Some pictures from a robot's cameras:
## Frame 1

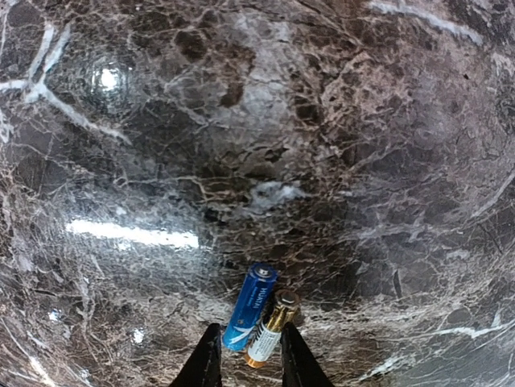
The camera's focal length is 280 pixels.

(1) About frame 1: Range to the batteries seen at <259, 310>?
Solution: Around 3.8 inches
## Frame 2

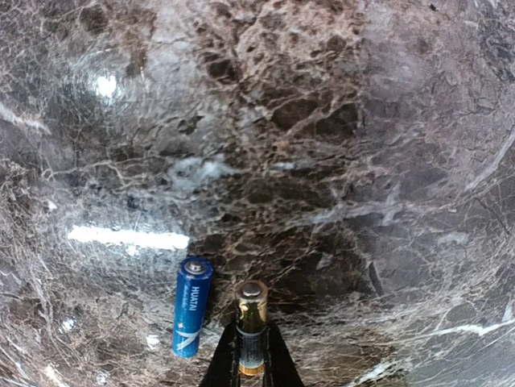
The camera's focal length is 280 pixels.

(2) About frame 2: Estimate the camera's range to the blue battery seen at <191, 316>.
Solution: Around 3.1 inches
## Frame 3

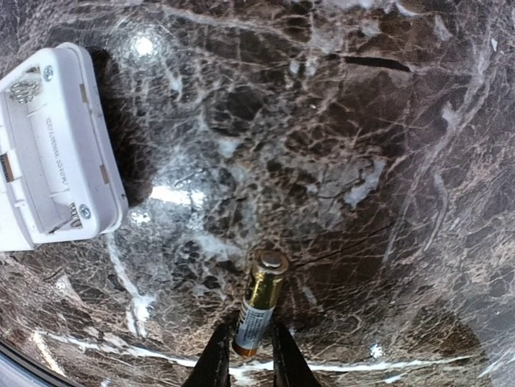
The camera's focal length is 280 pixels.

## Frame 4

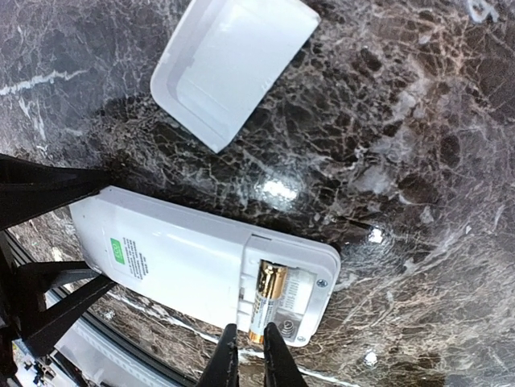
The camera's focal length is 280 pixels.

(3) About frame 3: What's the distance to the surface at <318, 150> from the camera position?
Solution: Around 2.6 inches
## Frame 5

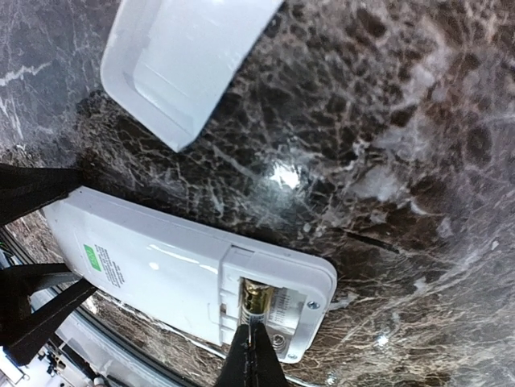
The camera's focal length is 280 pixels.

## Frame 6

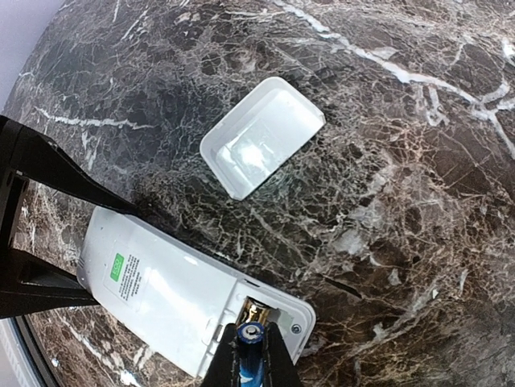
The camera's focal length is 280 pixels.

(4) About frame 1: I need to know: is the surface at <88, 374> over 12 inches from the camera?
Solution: No
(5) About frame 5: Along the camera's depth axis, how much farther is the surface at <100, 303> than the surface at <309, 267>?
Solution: Around 4.9 inches
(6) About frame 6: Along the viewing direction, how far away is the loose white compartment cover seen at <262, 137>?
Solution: Around 5.3 inches
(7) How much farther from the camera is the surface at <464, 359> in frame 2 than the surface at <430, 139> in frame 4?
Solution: 1.2 inches
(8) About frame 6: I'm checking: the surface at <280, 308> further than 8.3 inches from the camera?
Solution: No
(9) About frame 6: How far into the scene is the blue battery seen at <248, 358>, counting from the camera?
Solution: Around 3.4 inches
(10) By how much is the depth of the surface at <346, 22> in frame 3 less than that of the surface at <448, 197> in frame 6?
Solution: 1.6 inches
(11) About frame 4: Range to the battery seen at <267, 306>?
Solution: Around 4.2 inches
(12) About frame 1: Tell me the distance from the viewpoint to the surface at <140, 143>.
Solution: Around 3.3 inches
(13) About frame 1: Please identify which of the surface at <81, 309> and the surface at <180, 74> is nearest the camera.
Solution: The surface at <180, 74>
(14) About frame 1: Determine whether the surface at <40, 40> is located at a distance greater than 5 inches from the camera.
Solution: No
